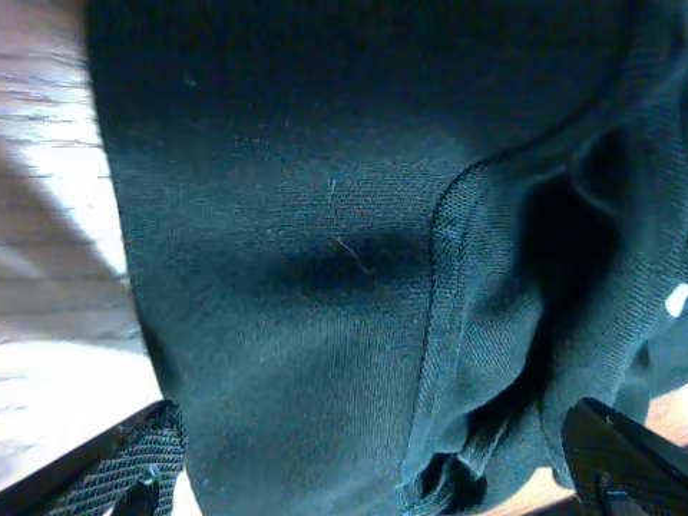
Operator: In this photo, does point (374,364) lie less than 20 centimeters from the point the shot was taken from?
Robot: Yes
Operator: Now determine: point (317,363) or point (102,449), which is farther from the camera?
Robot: Point (317,363)
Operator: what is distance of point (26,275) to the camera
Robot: 8.2 centimeters
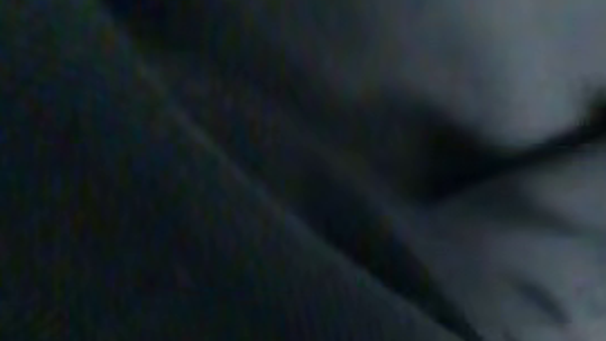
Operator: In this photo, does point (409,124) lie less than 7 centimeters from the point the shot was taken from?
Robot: No
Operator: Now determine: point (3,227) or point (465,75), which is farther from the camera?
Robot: Point (465,75)
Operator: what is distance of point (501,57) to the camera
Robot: 13.4 centimeters
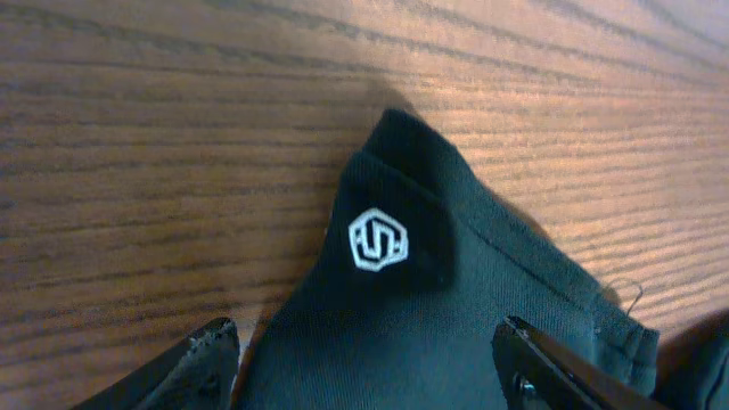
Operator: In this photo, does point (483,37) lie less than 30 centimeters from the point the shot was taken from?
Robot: Yes
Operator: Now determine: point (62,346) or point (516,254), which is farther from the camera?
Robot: Point (516,254)
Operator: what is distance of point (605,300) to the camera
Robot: 15.9 centimeters
